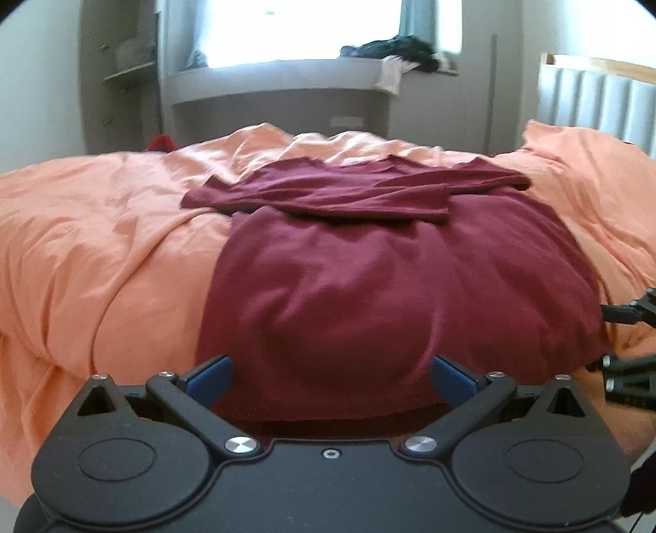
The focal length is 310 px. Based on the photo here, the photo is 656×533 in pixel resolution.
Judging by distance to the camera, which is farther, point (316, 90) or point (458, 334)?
point (316, 90)

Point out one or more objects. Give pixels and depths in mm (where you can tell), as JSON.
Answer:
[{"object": "grey window bench", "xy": [287, 81]}, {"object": "padded headboard", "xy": [594, 102]}, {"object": "dark red T-shirt", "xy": [389, 279], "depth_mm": 198}, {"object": "orange duvet", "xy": [102, 245], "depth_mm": 217}]

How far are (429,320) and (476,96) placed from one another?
79.86 inches

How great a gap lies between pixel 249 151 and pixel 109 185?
31.5 centimetres

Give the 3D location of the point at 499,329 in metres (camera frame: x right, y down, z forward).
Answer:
(0.104, 0.028, 0.171)

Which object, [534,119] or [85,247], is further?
[534,119]

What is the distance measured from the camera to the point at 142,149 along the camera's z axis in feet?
6.17

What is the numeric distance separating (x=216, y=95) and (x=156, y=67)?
41.5 centimetres

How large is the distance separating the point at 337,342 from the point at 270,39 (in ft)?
8.18

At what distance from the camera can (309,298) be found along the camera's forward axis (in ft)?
0.59

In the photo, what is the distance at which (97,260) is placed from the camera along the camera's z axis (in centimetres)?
20.2

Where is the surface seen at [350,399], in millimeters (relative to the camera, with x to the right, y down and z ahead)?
(9, 59, 151)

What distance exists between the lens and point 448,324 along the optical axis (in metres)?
0.17

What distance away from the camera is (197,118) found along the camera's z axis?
178.8 centimetres

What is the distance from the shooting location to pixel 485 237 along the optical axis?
237 millimetres

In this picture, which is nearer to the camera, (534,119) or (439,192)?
(439,192)

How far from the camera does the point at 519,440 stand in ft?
0.18

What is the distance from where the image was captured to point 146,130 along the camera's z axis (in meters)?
1.84
